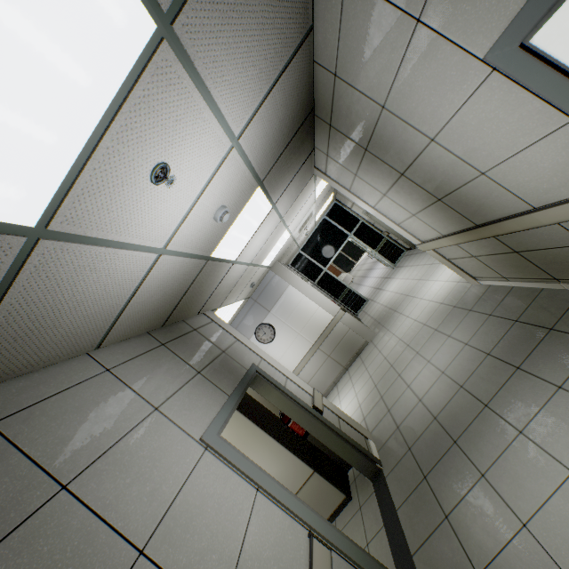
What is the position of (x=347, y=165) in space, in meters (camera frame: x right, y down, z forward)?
(0.86, -1.62, 3.89)

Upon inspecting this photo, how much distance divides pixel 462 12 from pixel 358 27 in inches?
26.9

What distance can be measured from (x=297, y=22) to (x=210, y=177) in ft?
3.76

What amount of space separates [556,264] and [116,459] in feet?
13.0

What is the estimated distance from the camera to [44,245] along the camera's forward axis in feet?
4.23

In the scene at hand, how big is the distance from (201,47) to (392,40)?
47.6 inches

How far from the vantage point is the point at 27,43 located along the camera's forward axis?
32.4 inches

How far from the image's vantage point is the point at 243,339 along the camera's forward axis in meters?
4.60

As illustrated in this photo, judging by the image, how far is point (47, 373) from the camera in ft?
6.12

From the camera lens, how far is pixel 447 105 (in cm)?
193

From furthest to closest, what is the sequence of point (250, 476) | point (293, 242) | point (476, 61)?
point (293, 242)
point (250, 476)
point (476, 61)

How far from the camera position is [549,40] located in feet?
4.10

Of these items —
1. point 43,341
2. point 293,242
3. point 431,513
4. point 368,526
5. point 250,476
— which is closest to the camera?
point 43,341

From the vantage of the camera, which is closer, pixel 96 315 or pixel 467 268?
pixel 96 315

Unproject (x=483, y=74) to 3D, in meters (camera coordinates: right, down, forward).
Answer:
(1.11, -1.17, 1.59)

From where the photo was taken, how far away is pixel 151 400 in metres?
2.24

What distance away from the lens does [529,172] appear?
199 cm

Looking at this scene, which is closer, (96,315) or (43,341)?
(43,341)

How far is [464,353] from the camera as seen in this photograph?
3.80 metres

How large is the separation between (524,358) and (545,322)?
46cm

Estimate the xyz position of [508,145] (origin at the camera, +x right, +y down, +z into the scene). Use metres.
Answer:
(1.49, -0.93, 1.89)

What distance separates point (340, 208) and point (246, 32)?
9.63m

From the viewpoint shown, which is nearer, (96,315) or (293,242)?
(96,315)
